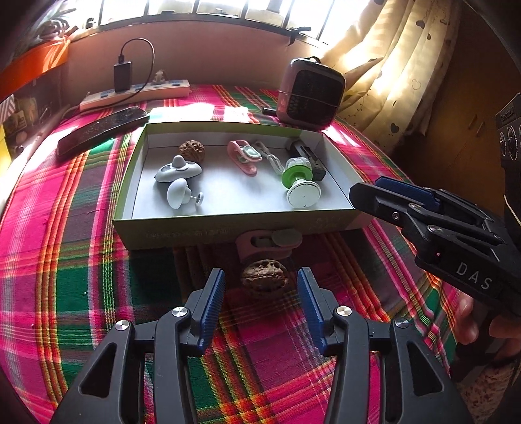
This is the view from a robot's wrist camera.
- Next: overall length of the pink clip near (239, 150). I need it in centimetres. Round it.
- Approx. 4 centimetres
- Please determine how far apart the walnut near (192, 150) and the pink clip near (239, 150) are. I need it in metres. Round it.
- Approx. 0.05 metres
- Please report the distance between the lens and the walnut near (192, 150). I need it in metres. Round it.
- Approx. 0.19 metres
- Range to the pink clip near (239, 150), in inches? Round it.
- Approx. 8 inches
